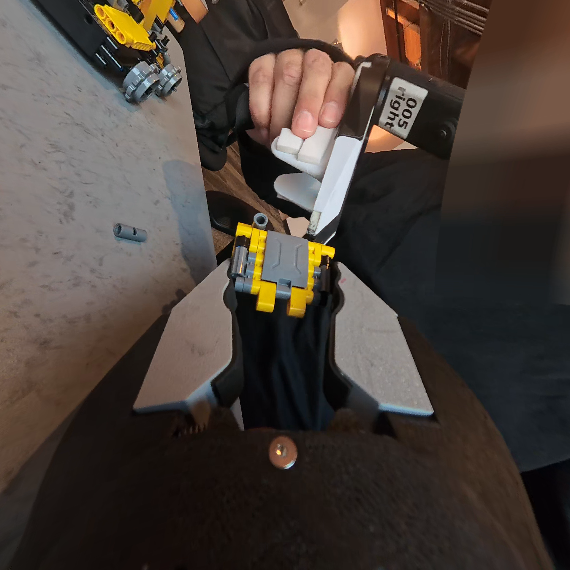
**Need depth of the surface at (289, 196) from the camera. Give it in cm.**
The depth is 19.3 centimeters.

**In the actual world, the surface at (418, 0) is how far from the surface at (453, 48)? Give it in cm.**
Roughly 74.6 centimeters.

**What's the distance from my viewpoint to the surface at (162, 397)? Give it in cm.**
Its depth is about 6.4 centimeters.

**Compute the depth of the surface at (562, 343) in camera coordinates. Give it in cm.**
It's 21.9 centimeters away.

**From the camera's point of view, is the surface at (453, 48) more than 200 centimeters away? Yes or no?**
Yes

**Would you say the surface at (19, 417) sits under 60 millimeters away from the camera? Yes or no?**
No

